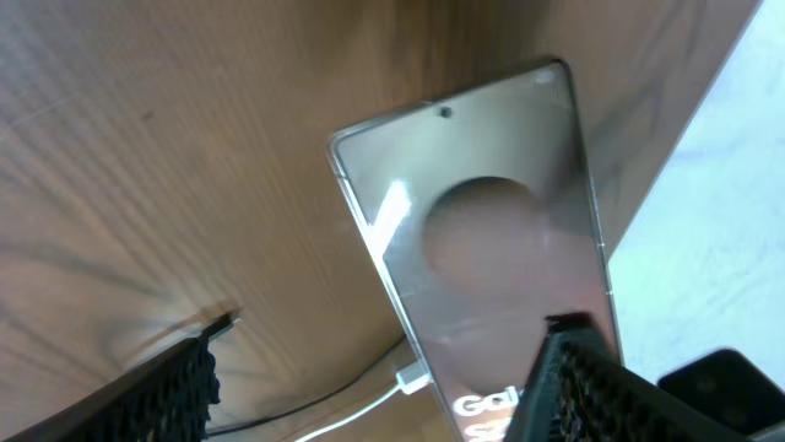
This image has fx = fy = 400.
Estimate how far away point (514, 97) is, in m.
0.115
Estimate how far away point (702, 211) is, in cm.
49.6
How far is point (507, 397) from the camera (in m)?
0.167
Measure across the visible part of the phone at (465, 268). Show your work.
Real size: about 7.6 cm
Opposite edges: (389, 295), (598, 223)
Size in pixels = sqrt((598 - 389)^2 + (295 - 223)^2) = 221 px
